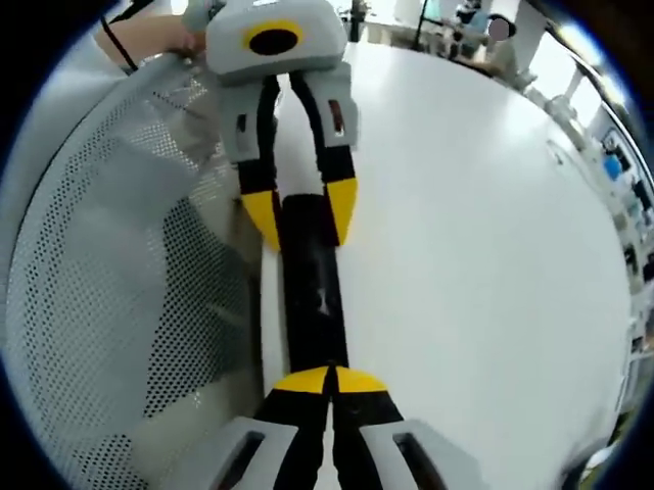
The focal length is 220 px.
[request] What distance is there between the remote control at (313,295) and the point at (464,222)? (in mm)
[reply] 155
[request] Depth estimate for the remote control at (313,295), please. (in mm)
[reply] 136
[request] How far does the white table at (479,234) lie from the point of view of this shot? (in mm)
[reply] 169
